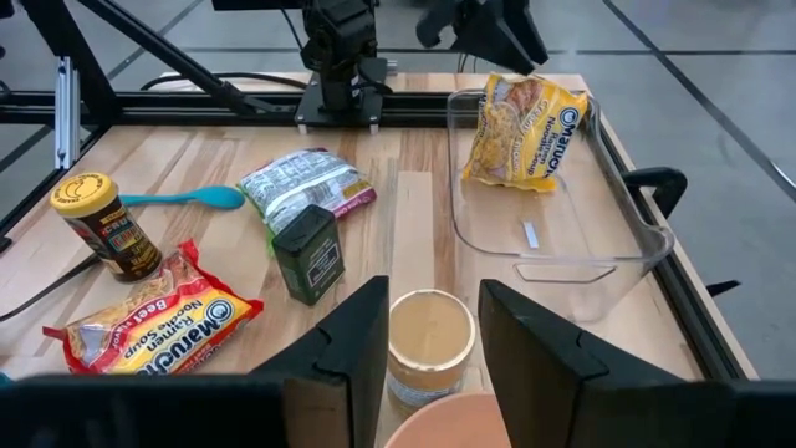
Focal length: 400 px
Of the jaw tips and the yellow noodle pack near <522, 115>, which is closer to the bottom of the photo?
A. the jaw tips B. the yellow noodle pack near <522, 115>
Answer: A
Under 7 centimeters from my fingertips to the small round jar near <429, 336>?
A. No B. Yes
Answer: A
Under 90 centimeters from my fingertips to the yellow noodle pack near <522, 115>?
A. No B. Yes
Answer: B
